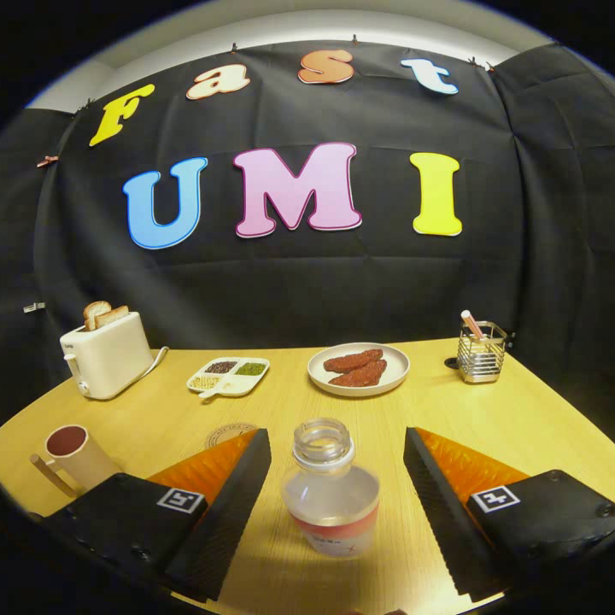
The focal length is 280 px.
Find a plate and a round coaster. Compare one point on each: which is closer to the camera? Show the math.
Plate: at (394, 357), depth ≈ 58.1 cm
Round coaster: at (231, 430), depth ≈ 36.3 cm
Depths: 36.3 < 58.1
Answer: round coaster
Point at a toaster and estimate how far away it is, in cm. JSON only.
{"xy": [106, 353], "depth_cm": 42.2}
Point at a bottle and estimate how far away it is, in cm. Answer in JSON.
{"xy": [330, 488], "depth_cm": 13.3}
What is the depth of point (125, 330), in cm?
49.2
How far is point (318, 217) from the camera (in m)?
0.712
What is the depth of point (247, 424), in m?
0.383
